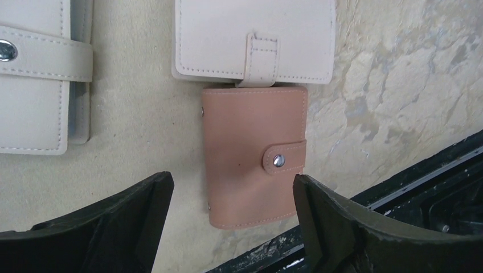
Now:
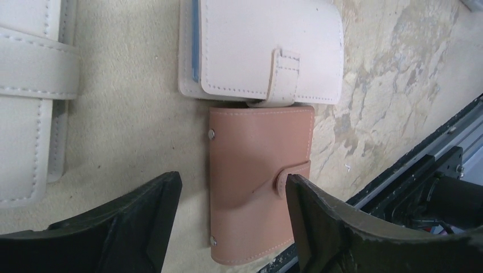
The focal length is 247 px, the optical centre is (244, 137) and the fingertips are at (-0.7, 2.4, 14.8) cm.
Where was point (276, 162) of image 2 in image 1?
[264, 140]
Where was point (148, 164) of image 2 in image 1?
[152, 136]
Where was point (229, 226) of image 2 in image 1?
[223, 196]
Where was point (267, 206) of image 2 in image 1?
[256, 180]
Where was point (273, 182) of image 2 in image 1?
[260, 157]
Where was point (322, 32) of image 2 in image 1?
[307, 12]
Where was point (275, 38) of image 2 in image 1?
[251, 22]
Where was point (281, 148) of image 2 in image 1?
[269, 126]
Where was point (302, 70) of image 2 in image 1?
[282, 51]
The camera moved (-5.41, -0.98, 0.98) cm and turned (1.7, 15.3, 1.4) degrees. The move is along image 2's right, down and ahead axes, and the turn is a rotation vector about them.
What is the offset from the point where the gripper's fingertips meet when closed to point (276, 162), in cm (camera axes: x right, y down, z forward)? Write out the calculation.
In image 1: (264, 140)
Lens distortion: small
With the camera's turn undone = (264, 140) rotated by (-1.7, -15.3, -1.4) degrees = (198, 148)
Parallax in x = 198 - 276 = -78 px
Pixels from centre = 198 - 244 = -46 px
Depth = (focal length · move right - pixels from centre · move ahead) / parallax = (247 · (-5.41) - (-46) · 0.98) / (-78) = (-1336.27 - (-45.08)) / (-78) = -1291.19 / (-78) = 16.6 cm
Right of the camera = (x - centre x) · depth / focal length = (276 - 244) · 16.6 / 247 = 2.2 cm
Down from the camera = (y - centre y) · depth / focal length = (162 - 137) · 16.6 / 247 = 1.7 cm
Offset = (right, down, depth) - fingertips = (2.2, 1.7, 16.6) - (-0.7, 2.4, 14.8) = (2.9, -0.7, 1.8) cm
Is that point where the fingertips would close? no
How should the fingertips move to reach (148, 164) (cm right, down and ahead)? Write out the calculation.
In image 1: (152, 136)
Lens distortion: small
With the camera's turn undone = (152, 136) rotated by (-1.7, -15.3, -1.4) degrees = (66, 147)
Parallax in x = 66 - 148 = -82 px
Pixels from centre = 66 - 244 = -178 px
Depth = (focal length · move right - pixels from centre · move ahead) / parallax = (247 · (-5.41) - (-178) · 0.98) / (-82) = (-1336.27 - (-174.44)) / (-82) = -1161.83 / (-82) = 14.2 cm
Right of the camera = (x - centre x) · depth / focal length = (148 - 244) · 14.2 / 247 = -5.5 cm
Down from the camera = (y - centre y) · depth / focal length = (164 - 137) · 14.2 / 247 = 1.6 cm
Offset = (right, down, depth) - fingertips = (-5.5, 1.6, 14.2) - (-0.7, 2.4, 14.8) = (-4.8, -0.8, -0.6) cm
Is that point where the fingertips would close? maybe
